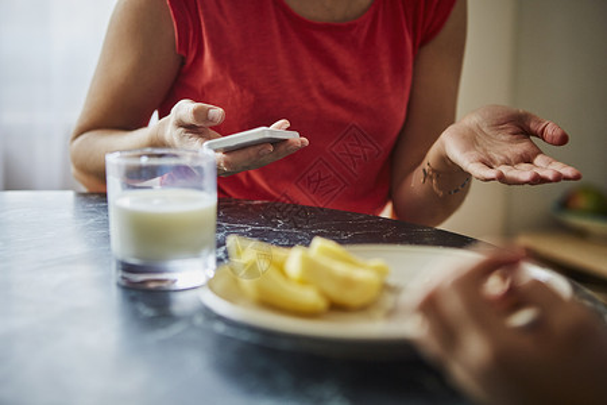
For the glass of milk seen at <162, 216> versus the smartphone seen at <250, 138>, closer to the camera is the glass of milk.
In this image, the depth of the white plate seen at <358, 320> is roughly 21 inches.
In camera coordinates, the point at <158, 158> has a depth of 26 inches.
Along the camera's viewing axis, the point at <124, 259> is 25 inches out.
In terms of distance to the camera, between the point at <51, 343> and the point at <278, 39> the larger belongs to the point at <278, 39>.
